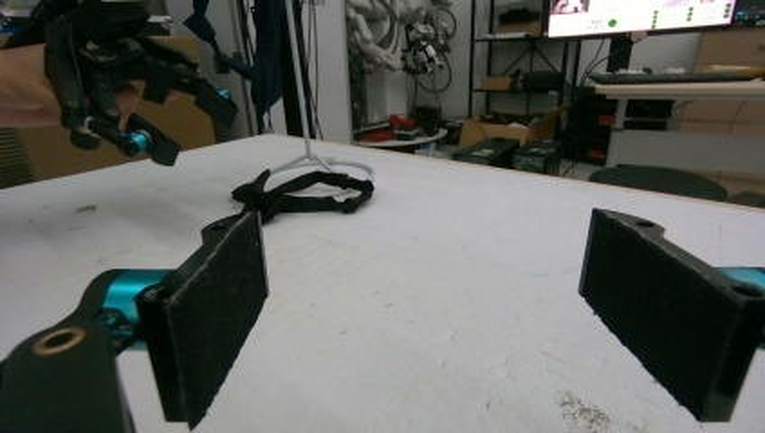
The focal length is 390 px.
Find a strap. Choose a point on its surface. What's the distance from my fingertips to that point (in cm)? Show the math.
Where the fingertips would meet: at (413, 238), depth ≈ 11.2 cm
Strap: at (271, 202), depth ≈ 34.4 cm
Forward = object depth - fingertip depth = 34.4 - 11.2 = 23.2 cm
Right of the fingertips ≈ -10.6 cm
Down from the fingertips ≈ -1.7 cm
Distance = √(forward² + right² + down²) = √(23.2² + (-10.6)² + (-1.7)²) = 25.6 cm
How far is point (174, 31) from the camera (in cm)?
207.0
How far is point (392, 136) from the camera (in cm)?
305.0
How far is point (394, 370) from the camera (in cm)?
18.0
